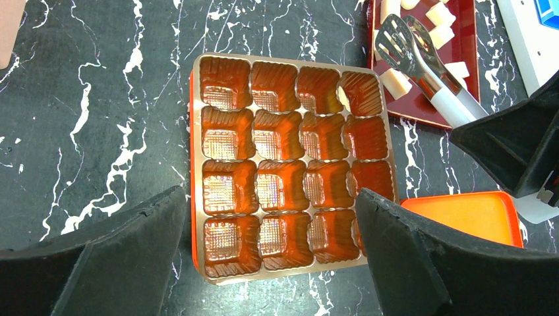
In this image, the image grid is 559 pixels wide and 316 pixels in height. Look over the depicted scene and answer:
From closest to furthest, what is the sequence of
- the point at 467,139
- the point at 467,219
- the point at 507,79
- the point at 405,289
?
the point at 405,289 → the point at 467,139 → the point at 467,219 → the point at 507,79

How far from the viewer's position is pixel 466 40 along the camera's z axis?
402 millimetres

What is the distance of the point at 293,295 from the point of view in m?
0.28

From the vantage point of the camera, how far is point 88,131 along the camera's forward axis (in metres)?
0.25

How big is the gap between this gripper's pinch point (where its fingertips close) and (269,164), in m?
0.11

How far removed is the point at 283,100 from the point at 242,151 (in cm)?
6.6

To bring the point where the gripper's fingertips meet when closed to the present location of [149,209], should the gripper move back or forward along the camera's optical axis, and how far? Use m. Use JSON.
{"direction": "back", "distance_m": 0.041}

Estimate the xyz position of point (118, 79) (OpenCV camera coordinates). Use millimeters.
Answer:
(-147, -76, 267)

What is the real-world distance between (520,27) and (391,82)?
27.5 centimetres

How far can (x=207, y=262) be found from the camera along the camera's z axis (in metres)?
0.24

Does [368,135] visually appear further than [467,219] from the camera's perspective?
No

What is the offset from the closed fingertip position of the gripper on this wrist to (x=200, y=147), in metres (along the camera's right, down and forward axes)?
(-0.055, -0.028, 0.069)

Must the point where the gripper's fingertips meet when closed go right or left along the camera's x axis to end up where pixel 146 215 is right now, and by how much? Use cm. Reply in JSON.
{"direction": "left", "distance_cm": 4.5}

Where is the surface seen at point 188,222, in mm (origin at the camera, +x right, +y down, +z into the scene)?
(-80, 57, 264)

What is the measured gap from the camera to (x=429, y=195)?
0.35 meters

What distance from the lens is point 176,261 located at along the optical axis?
0.25 metres

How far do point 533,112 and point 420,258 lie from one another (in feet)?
0.54

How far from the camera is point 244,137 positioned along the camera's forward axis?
26.0 centimetres

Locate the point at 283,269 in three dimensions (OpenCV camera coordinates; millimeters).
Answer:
(6, 82, 214)

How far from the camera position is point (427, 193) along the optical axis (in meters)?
0.35

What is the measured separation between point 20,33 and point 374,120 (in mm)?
332

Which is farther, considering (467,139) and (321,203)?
(321,203)

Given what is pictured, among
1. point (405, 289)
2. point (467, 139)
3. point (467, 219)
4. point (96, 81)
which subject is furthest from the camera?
point (467, 219)

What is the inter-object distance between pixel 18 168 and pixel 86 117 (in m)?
0.07

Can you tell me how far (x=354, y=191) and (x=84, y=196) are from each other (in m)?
0.24

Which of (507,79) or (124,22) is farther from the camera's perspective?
(507,79)

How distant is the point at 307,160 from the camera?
24.9 cm
